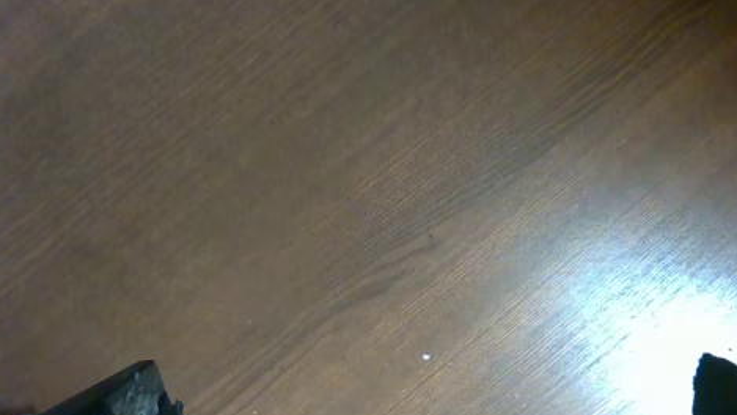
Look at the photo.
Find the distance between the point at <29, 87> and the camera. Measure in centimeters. The camera is 37.1cm from the point at <29, 87>.
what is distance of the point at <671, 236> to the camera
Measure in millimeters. It's about 382mm away.
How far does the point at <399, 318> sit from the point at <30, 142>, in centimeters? Just about 28.8cm.
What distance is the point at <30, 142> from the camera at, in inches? Roughly 14.6in.
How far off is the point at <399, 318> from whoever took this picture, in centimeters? Maybe 38.0cm.
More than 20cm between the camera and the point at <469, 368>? yes
